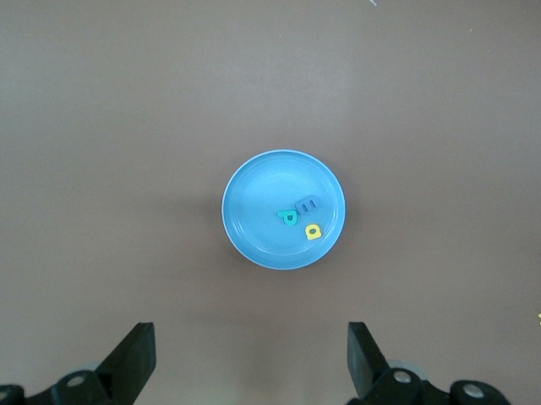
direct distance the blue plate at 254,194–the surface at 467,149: 35.2 centimetres.
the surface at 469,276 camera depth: 56.7 centimetres.
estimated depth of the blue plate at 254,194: 53.9 centimetres.
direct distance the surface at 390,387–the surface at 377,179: 46.7 centimetres.
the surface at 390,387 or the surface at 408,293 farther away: The surface at 408,293.
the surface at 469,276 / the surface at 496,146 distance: 22.4 centimetres.
